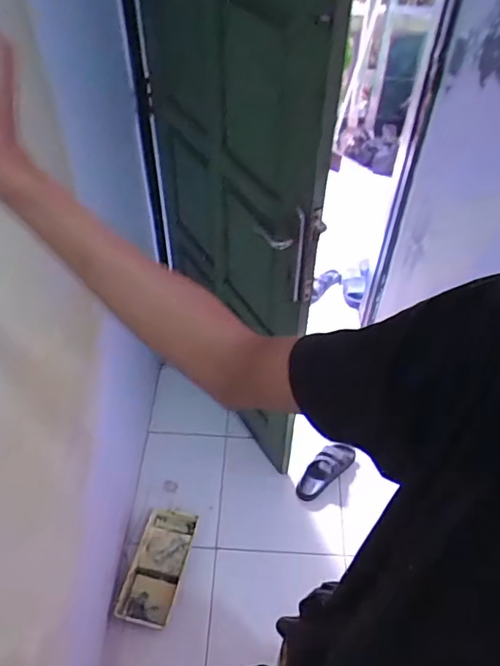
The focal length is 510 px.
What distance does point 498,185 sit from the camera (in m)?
1.72

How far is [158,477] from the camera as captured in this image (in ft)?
5.70

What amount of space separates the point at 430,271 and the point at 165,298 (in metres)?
1.75

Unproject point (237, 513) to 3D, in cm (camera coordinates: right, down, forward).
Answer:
(-4.0, 59.5, 167.8)

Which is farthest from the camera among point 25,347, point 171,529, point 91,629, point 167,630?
point 171,529

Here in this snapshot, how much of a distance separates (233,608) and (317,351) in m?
1.39

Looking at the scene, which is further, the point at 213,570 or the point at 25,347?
the point at 213,570

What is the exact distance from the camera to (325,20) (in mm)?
768

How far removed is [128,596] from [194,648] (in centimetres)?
23.4

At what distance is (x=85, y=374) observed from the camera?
3.107ft

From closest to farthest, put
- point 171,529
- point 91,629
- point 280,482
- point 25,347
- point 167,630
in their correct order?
point 25,347
point 91,629
point 167,630
point 171,529
point 280,482

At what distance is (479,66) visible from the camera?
4.673 ft

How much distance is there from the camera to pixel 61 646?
3.051ft

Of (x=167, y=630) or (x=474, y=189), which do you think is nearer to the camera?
(x=167, y=630)

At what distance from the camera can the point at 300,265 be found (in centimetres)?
109.6

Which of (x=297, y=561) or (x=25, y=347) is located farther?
(x=297, y=561)

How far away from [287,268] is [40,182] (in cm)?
75.3

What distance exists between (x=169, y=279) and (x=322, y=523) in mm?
1441

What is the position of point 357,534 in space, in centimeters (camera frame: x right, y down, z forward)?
(34.9, 65.8, 166.3)

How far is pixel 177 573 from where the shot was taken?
152.7 cm

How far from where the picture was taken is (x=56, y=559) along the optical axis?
0.96 meters

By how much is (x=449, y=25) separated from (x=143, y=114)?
86.1cm

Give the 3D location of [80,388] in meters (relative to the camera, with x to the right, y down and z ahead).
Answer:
(-0.315, 0.103, 0.951)
